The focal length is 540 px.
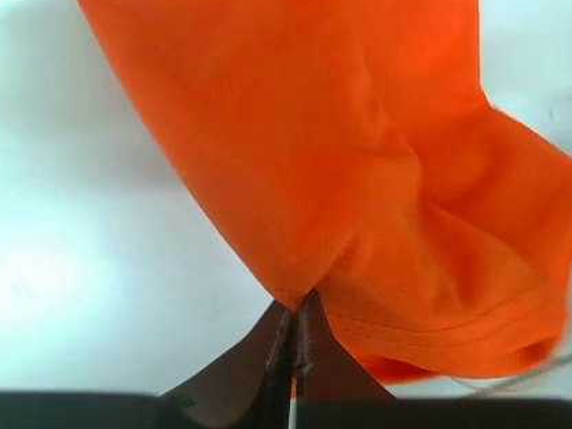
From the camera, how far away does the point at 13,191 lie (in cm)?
21.9

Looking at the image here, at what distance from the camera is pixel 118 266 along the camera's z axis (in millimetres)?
244

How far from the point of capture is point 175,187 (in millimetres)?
244

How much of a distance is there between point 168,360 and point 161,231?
0.221 ft

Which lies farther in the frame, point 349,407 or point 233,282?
point 233,282

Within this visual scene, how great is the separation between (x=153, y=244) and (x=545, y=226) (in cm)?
16.6

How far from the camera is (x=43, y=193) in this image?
22.3 centimetres

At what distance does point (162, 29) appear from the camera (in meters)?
0.206

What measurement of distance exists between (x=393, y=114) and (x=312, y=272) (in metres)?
0.130

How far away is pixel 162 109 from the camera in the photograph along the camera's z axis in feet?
0.667

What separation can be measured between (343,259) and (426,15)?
0.155 metres

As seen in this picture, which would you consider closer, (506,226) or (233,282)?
(506,226)

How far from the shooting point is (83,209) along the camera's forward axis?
23.1 cm

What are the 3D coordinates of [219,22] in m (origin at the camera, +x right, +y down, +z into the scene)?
(-0.025, -0.072, 0.207)

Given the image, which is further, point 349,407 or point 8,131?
point 8,131

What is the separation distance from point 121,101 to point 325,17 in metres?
0.089

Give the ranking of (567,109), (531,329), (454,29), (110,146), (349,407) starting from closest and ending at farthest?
(349,407) → (531,329) → (110,146) → (454,29) → (567,109)

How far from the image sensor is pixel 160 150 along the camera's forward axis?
0.776 ft

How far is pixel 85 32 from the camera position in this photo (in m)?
0.213

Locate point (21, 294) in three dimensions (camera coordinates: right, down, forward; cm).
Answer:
(-11.1, 3.4, 23.1)

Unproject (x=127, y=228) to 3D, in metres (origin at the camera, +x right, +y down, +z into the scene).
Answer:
(-0.069, 0.007, 0.240)

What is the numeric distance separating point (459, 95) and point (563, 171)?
0.070 m

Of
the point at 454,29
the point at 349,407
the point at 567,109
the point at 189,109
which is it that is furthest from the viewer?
the point at 567,109
